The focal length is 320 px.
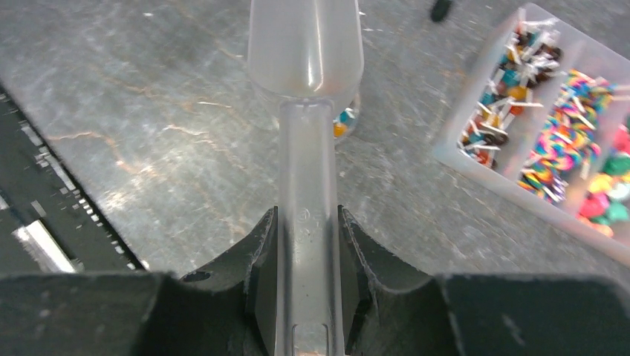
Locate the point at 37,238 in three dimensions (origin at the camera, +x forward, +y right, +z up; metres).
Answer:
(0.322, -0.280, -0.060)

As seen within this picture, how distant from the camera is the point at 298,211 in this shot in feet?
0.417

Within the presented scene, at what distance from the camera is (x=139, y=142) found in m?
0.335

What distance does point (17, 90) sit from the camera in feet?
1.070

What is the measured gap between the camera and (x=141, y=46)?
13.27 inches

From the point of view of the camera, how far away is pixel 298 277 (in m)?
0.120

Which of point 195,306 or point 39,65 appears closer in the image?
point 195,306

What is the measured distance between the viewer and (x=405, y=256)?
1.163 feet

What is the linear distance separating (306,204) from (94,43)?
342 mm

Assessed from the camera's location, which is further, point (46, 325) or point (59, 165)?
point (59, 165)

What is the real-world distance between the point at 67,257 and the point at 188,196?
0.442ft

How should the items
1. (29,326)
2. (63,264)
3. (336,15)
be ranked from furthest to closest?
1. (63,264)
2. (336,15)
3. (29,326)

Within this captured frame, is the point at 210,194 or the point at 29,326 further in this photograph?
the point at 210,194

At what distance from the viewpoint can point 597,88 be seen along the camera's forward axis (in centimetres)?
34.4

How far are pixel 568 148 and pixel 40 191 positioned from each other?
0.547 m

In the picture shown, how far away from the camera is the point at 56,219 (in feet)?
1.067

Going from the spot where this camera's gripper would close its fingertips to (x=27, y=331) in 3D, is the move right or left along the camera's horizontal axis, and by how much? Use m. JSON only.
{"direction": "left", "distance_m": 0.026}

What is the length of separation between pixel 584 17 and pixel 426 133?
0.796ft

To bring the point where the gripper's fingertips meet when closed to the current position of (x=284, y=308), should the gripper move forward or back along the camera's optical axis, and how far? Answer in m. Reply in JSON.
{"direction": "back", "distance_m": 0.031}

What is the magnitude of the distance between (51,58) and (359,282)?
1.343 feet

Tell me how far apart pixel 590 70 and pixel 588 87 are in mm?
18

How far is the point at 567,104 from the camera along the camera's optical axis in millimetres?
343

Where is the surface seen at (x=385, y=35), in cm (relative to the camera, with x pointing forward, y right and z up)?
(35.9, 8.1, 16.1)

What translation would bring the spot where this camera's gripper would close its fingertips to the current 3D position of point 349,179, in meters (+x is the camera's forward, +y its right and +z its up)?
(0.202, 0.041, 0.016)

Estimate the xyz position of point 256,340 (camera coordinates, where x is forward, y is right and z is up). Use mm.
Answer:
(72, -13, -36)

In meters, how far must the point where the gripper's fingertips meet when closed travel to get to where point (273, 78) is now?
0.067

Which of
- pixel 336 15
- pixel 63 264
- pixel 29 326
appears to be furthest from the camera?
pixel 63 264
